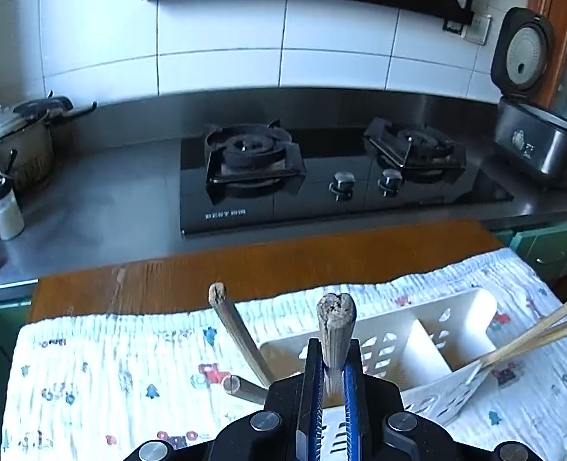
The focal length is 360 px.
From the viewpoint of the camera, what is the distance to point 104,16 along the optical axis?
2.349 feet

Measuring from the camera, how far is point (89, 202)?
66.8cm

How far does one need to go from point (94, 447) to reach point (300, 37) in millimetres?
976

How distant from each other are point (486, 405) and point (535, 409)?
0.222 ft

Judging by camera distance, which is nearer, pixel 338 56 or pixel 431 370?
pixel 431 370

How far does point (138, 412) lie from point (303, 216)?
42.8cm

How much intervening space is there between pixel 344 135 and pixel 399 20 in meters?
0.398

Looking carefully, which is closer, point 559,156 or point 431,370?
point 431,370

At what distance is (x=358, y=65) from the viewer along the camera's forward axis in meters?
0.961

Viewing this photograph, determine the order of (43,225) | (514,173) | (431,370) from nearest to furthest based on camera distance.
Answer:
(431,370), (43,225), (514,173)

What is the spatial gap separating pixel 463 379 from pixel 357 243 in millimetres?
351

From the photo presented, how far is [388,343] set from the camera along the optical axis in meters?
0.273

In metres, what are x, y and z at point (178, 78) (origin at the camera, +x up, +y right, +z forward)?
(0.401, -0.286, 0.874)

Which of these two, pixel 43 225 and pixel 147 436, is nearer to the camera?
pixel 147 436

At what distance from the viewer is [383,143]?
2.886 feet

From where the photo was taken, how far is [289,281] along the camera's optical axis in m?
0.486

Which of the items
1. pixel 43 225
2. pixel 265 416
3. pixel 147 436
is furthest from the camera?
pixel 43 225

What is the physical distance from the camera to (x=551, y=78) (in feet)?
2.965

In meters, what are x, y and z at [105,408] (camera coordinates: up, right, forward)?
(-0.181, -0.196, 0.317)

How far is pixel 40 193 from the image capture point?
0.706 metres

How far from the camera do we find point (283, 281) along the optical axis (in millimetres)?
486

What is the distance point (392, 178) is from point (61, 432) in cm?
71.1

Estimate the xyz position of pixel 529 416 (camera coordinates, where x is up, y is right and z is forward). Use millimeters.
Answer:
(-207, 271, 295)
